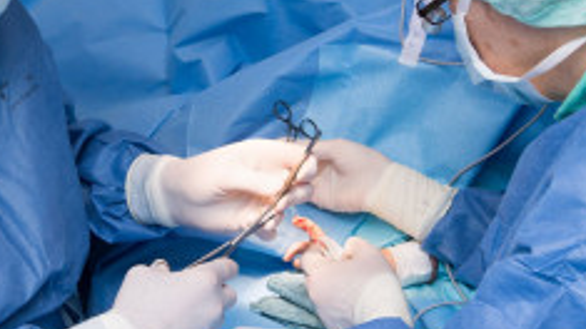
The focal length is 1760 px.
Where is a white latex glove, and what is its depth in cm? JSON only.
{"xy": [218, 185], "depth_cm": 155.6}
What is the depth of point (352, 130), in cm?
171.1
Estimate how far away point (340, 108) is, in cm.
172.1
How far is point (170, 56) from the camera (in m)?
1.90
